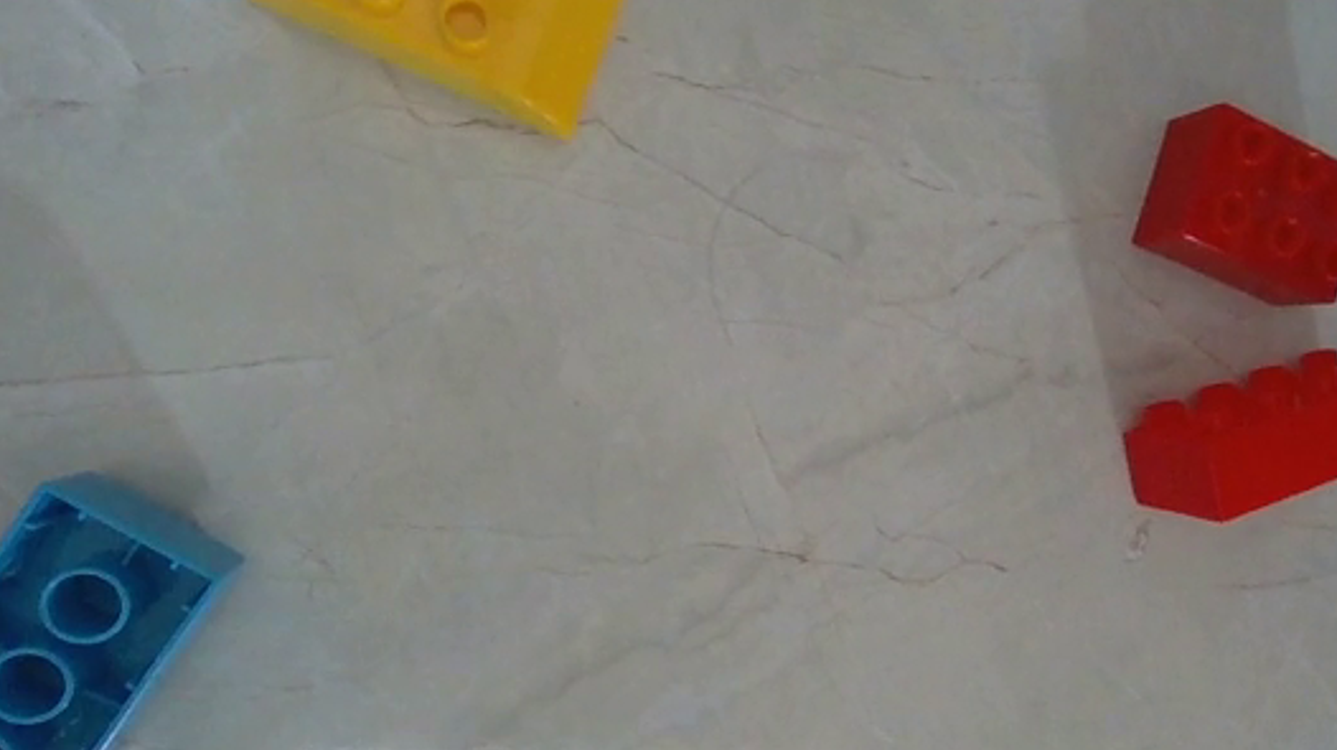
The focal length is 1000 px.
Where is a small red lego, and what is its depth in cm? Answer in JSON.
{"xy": [1249, 204], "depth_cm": 22.8}
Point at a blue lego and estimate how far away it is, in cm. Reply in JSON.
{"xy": [102, 583], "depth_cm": 17.3}
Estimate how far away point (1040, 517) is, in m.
0.243
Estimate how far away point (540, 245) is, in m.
0.203
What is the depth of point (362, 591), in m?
0.201
